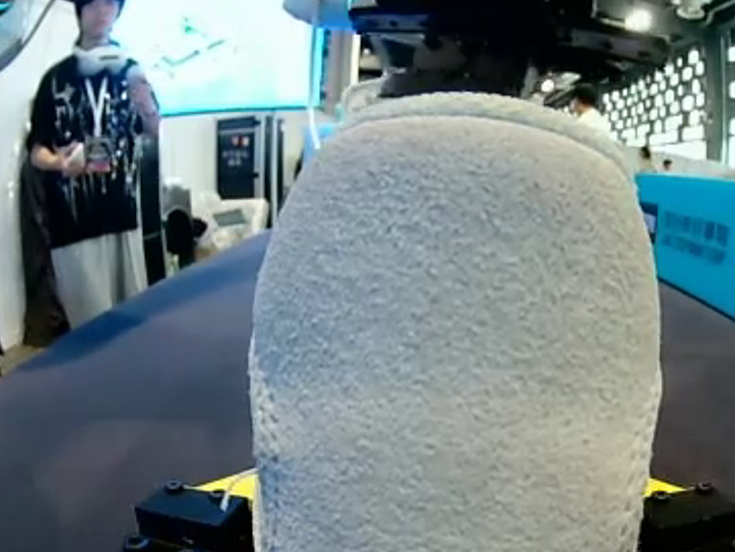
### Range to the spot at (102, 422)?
19 cm

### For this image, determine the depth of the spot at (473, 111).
7 cm

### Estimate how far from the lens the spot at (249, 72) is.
168 cm

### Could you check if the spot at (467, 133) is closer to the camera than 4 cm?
no

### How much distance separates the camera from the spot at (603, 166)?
6 cm

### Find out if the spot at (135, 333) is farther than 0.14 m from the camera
yes

